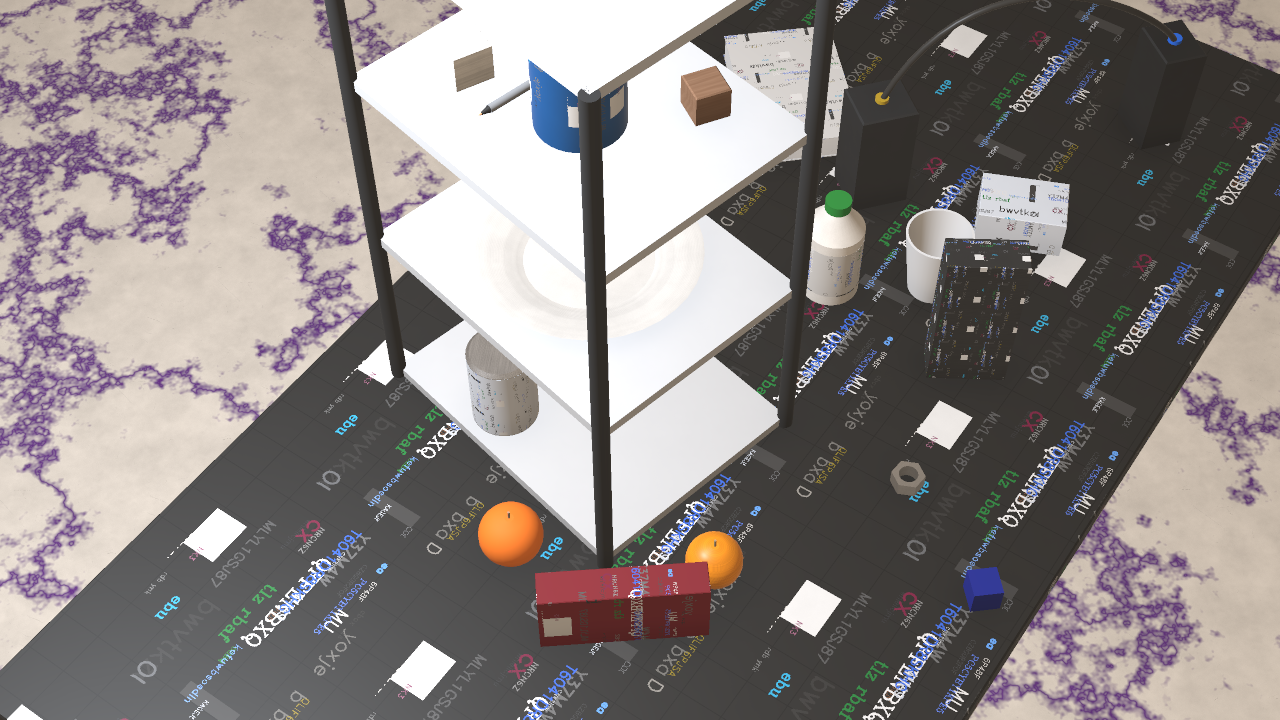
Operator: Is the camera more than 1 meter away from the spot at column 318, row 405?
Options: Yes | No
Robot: Yes
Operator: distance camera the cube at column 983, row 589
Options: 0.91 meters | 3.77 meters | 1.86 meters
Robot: 1.86 meters
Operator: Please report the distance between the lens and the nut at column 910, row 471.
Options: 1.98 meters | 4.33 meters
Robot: 1.98 meters
